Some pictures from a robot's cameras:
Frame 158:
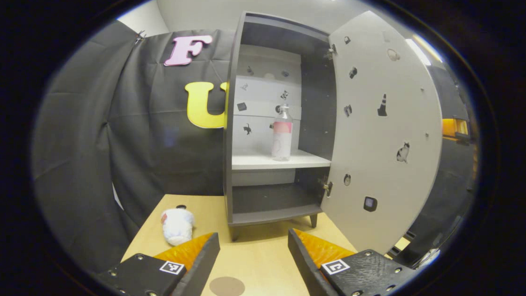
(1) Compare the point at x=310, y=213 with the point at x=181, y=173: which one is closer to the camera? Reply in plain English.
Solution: Between the point at x=310, y=213 and the point at x=181, y=173, the lens is nearest to the point at x=310, y=213.
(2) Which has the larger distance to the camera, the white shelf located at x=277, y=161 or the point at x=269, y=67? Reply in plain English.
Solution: Seen from the camera, of the white shelf located at x=277, y=161 and the point at x=269, y=67 the further one is the point at x=269, y=67.
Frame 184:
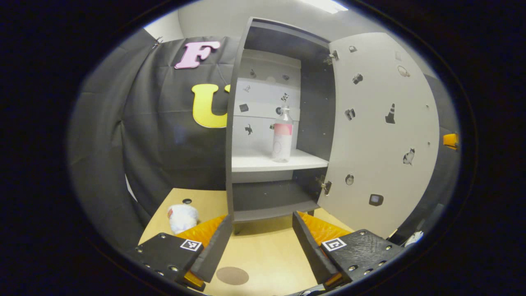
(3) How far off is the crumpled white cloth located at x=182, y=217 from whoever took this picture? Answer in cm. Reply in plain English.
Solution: In this image, the depth of the crumpled white cloth located at x=182, y=217 is roughly 39.4 cm.
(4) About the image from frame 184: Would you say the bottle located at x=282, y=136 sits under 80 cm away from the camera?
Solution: yes
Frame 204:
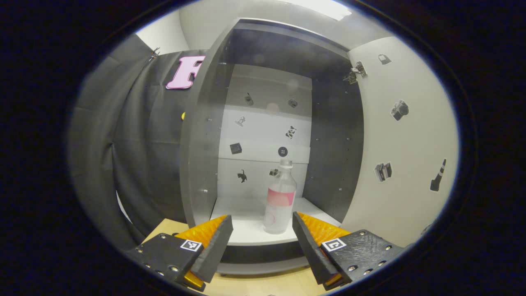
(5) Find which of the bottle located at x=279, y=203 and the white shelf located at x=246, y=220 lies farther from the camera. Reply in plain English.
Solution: Of the bottle located at x=279, y=203 and the white shelf located at x=246, y=220, the one sitting further away is the white shelf.
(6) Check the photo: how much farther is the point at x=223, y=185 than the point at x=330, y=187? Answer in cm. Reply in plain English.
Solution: Along the optical axis, the point at x=223, y=185 is offset behind the point at x=330, y=187 by 10.8 cm.
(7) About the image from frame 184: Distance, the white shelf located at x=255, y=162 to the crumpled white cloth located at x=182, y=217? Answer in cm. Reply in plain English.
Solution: The real-world distance between the white shelf located at x=255, y=162 and the crumpled white cloth located at x=182, y=217 is approximately 39.5 cm.
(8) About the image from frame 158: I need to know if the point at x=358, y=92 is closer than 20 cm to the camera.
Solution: no
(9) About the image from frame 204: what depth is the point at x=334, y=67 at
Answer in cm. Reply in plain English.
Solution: The camera sees the point at x=334, y=67 at a depth of 35.3 cm.
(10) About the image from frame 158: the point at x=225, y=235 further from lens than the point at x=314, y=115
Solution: no
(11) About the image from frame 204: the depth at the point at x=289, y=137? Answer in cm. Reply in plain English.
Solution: The point at x=289, y=137 is at a depth of 54.3 cm.
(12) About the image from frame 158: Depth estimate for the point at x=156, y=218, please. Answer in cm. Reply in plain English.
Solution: In camera coordinates, the point at x=156, y=218 has a depth of 53.1 cm.
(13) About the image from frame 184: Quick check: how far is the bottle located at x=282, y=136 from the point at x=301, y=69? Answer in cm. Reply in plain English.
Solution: The point at x=301, y=69 lies at a distance from the bottle located at x=282, y=136 of about 60.0 cm.
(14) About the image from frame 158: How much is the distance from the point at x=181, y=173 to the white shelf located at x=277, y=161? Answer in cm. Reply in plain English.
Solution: The point at x=181, y=173 and the white shelf located at x=277, y=161 sit about 65.7 cm from each other.
